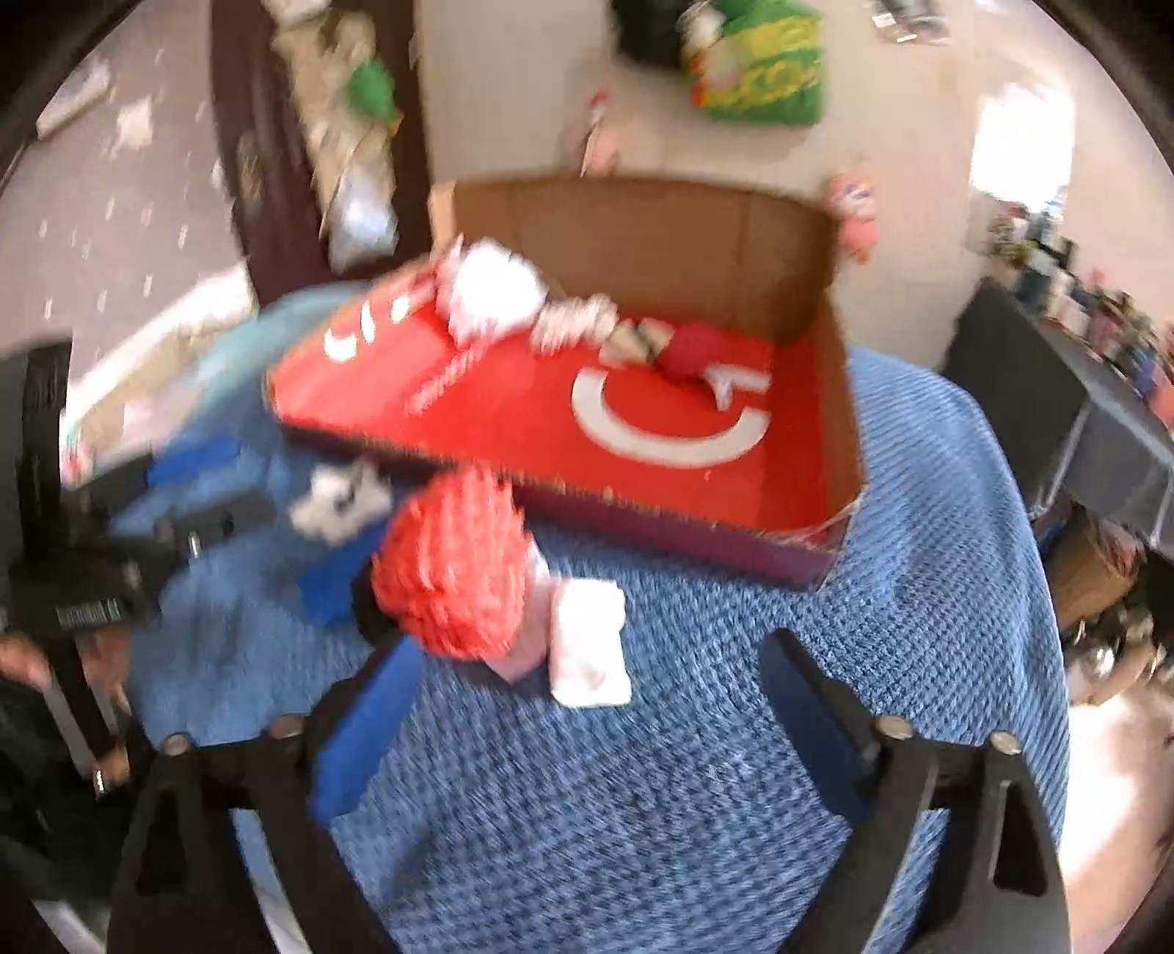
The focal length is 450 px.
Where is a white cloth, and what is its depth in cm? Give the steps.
Position in the image: (588, 674)
Edges: (551, 645), (621, 640)
Apparent size = √((621 - 551)² + (645 - 640)²) = 70 px
Real size ≈ 2.7 cm
Depth = focal length · real size / apparent size = 450 · 2.7 / 70 = 17.4 cm
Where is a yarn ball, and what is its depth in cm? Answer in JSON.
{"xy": [450, 561], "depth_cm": 14.3}
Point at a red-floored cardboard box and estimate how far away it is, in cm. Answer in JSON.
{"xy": [629, 455], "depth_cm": 26.0}
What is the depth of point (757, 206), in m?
0.276
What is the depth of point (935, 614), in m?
0.179
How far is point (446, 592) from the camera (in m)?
0.142
